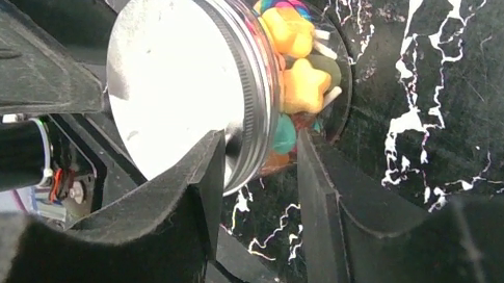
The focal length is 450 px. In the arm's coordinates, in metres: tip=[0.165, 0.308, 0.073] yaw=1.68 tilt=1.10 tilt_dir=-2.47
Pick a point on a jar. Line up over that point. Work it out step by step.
Jar: pixel (228, 60)
Going straight down, the gripper lands at: (261, 139)
Offset right in the image ≈ -0.004 m
Offset up in the image ≈ 0.026 m
Image right, in the arm's axes = (cos(yaw), sin(yaw)) = (cos(1.68), sin(1.68)) = (-0.109, 0.994)
Image up, in the arm's axes = (-sin(yaw), cos(yaw)) = (-0.994, -0.109)
Move = offset right * image right + offset up * image up = -0.004 * (-0.109, 0.994) + 0.026 * (-0.994, -0.109) = (-0.025, -0.007) m
Target = tip + move = (0.165, 0.308) + (-0.025, -0.007) = (0.140, 0.301) m
Length of the move = sqrt((-0.025)^2 + (-0.007)^2) = 0.026 m
Lined up before the move (within 0.02 m)? 0.026 >= 0.02, so no
